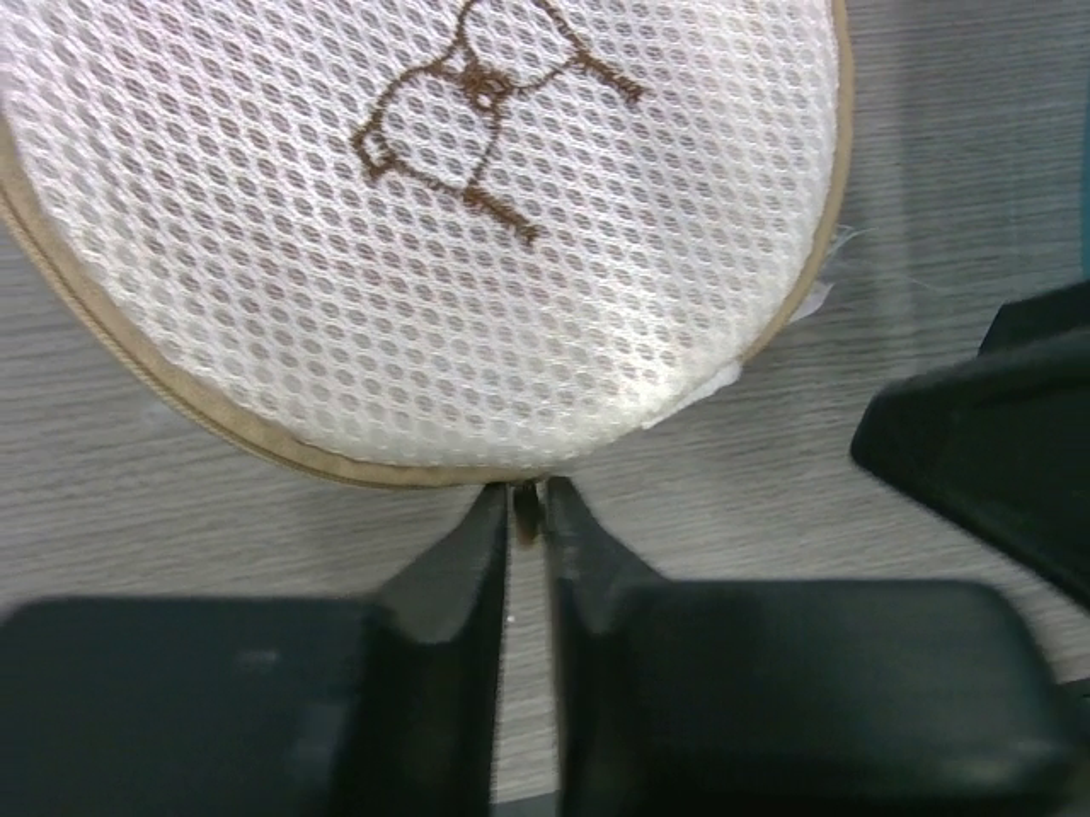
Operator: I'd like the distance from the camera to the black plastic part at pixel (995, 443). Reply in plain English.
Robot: Maybe 8.2 cm.
